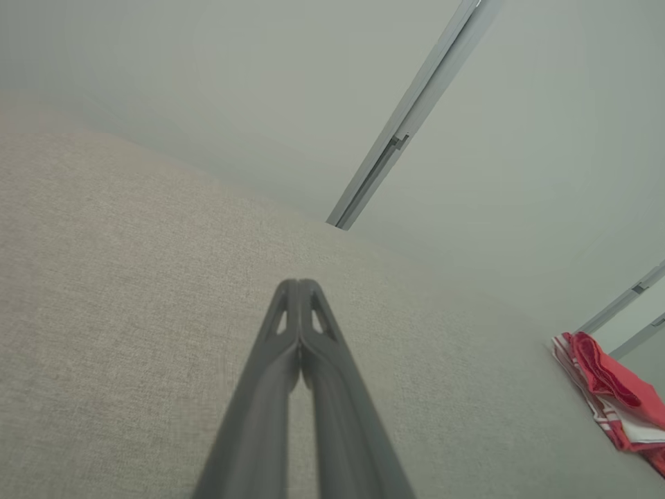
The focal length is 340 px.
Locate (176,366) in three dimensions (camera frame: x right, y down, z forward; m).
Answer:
(-0.089, 0.067, 0.185)

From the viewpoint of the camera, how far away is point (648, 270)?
1087mm

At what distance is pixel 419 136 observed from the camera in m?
0.76

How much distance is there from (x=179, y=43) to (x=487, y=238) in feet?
2.72

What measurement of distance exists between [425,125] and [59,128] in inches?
25.58

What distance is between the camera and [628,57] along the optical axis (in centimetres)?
73.2

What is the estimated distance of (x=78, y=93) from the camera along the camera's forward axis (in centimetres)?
56.2

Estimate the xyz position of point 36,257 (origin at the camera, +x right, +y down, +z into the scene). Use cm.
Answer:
(-18.1, 0.4, 18.9)

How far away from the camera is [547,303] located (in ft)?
3.63

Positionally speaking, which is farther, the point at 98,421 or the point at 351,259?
the point at 351,259

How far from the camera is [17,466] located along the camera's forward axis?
0.385ft

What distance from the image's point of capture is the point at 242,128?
2.166ft

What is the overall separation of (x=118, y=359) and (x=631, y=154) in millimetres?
1118

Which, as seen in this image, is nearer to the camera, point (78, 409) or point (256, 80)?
point (78, 409)

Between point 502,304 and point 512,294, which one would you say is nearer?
point 502,304

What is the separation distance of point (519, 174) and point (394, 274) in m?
0.58

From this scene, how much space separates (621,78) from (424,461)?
916 mm

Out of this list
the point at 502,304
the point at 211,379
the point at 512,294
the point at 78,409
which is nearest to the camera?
the point at 78,409

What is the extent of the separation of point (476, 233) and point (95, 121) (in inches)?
35.06

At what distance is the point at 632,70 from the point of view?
74.8 cm

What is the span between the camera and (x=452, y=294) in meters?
0.50

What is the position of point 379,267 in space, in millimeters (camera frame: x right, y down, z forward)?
(58, 24, 436)

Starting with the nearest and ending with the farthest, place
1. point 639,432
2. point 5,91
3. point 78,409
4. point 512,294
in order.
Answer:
1. point 78,409
2. point 5,91
3. point 639,432
4. point 512,294
